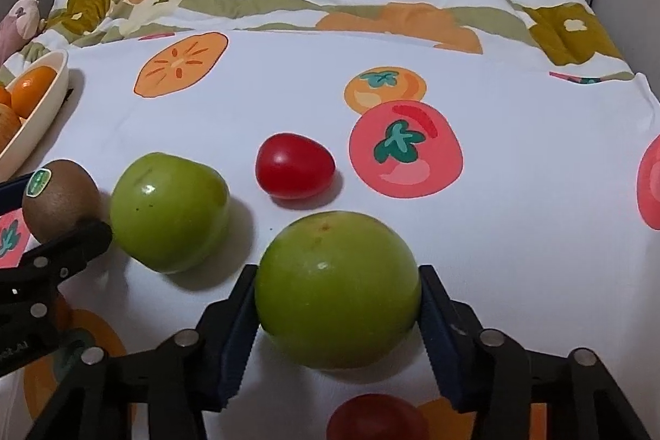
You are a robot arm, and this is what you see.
Q: Would you mind estimating how wide the large smooth green round fruit at (335,279) is, in millimetres?
A: 51 mm
Q: Which one is deeper in the image, the kiwi or the large smooth green round fruit at (335,279)?
A: The kiwi
Q: How far from the large smooth green round fruit at (335,279) is the kiwi at (62,196), in millimetres?
A: 141 mm
